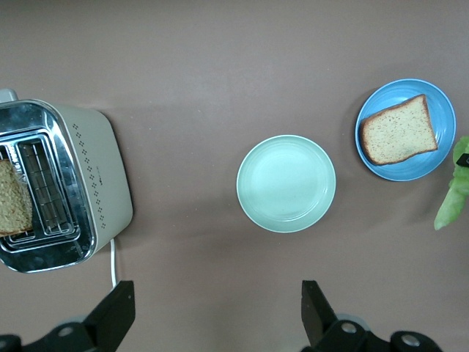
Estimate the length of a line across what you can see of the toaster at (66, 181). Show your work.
Physical size ≈ 24.2 cm
Endpoints: (66, 105), (66, 266)
Apparent size = 266 - 105 = 161 px
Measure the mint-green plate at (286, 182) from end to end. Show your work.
Physical size ≈ 19.9 cm
Endpoints: (237, 183), (335, 183)
Apparent size = 335 - 237 = 98 px
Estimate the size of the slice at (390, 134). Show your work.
Physical size ≈ 14.3 cm
Endpoints: (361, 144), (430, 121)
Apparent size = sqrt((430 - 361)^2 + (144 - 121)^2) = 73 px
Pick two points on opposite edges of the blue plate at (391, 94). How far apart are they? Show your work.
Physical size ≈ 20.0 cm
Endpoints: (405, 79), (405, 180)
Apparent size = 180 - 79 = 101 px
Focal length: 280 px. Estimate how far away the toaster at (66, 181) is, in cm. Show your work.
Distance from the camera = focal length * physical size / apparent size = 280 * 24.2 / 161 = 42.1 cm
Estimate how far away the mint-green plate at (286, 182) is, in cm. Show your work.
Distance from the camera = focal length * physical size / apparent size = 280 * 19.9 / 98 = 56.9 cm
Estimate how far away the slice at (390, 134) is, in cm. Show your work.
Distance from the camera = focal length * physical size / apparent size = 280 * 14.3 / 73 = 54.8 cm
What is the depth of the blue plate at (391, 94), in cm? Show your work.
Distance from the camera = focal length * physical size / apparent size = 280 * 20.0 / 101 = 55.4 cm
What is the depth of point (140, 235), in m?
0.60
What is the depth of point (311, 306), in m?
0.13
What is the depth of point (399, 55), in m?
0.56
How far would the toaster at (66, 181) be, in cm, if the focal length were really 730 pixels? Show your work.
Distance from the camera = focal length * physical size / apparent size = 730 * 24.2 / 161 = 109.7 cm
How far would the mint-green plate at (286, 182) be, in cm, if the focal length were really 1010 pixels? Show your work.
Distance from the camera = focal length * physical size / apparent size = 1010 * 19.9 / 98 = 205.1 cm
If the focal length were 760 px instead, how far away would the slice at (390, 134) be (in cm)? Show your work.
Distance from the camera = focal length * physical size / apparent size = 760 * 14.3 / 73 = 148.9 cm
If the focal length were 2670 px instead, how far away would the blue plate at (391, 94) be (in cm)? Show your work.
Distance from the camera = focal length * physical size / apparent size = 2670 * 20.0 / 101 = 528.7 cm
